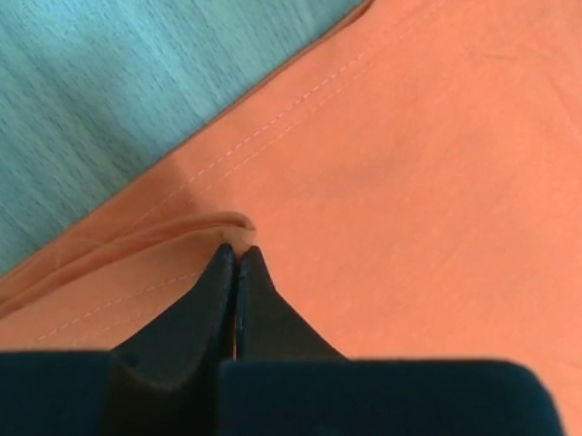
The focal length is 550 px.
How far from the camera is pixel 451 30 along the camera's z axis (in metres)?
0.21

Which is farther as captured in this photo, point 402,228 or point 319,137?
point 402,228

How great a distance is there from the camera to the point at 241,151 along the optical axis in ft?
0.61

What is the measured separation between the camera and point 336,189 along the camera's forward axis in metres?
0.20

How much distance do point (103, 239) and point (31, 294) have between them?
28mm

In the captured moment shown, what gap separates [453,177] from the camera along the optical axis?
22.2 centimetres

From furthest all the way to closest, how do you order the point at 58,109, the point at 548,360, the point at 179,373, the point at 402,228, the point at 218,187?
the point at 548,360, the point at 402,228, the point at 218,187, the point at 58,109, the point at 179,373

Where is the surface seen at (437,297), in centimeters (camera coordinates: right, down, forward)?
(6.0, 3.3, 23.3)

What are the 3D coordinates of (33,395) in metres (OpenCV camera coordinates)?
(-0.015, 0.010, 0.031)

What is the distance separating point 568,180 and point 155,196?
17.8cm

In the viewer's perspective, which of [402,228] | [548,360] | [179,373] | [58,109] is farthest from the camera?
[548,360]

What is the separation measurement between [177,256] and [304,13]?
93 millimetres

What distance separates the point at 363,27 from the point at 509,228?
10.8 cm

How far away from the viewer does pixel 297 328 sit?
9.1 cm

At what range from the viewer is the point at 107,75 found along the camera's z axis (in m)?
0.17

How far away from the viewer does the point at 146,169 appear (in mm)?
177

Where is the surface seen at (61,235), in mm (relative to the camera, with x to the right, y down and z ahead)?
(-73, 6, 172)

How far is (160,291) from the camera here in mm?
188

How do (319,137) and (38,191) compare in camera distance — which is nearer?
(38,191)

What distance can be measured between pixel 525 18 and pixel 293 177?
4.45 inches

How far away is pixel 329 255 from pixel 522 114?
0.326 feet

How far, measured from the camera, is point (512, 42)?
21.7 centimetres
